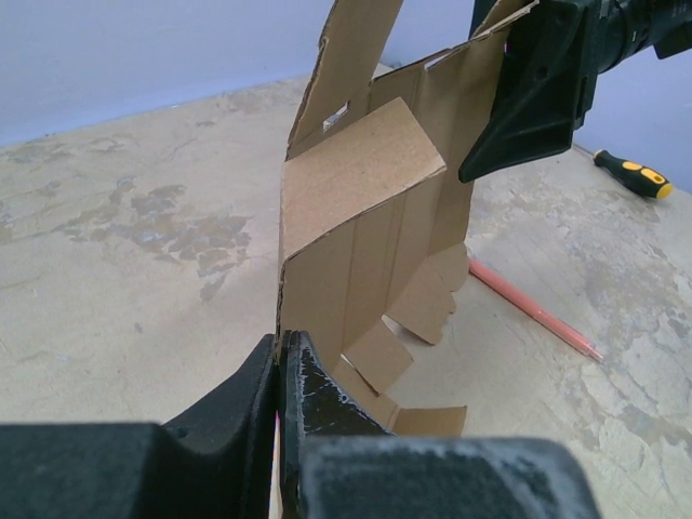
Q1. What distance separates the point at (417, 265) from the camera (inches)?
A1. Close to 14.7 in.

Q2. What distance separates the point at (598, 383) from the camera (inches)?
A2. Close to 14.1 in.

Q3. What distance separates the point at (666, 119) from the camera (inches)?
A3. Close to 25.0 in.

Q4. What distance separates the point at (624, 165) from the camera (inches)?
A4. Close to 23.8 in.

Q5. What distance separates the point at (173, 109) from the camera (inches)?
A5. Close to 23.9 in.

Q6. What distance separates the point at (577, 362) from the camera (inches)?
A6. Close to 14.5 in.

